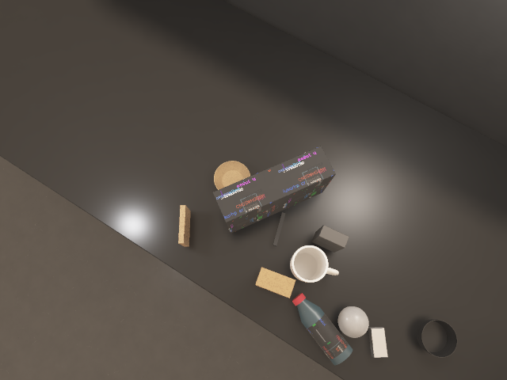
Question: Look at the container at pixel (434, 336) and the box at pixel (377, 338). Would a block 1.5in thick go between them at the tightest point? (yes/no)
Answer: Yes

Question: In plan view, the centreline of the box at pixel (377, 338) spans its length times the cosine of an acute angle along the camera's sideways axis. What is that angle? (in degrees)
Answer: 88°

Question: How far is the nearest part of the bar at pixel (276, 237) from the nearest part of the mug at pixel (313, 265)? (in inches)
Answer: 1.8in

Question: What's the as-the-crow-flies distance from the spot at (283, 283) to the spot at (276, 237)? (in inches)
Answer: 5.7in

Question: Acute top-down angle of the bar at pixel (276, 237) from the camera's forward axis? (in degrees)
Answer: 17°

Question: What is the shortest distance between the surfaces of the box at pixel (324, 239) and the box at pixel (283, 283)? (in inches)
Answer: 4.2in

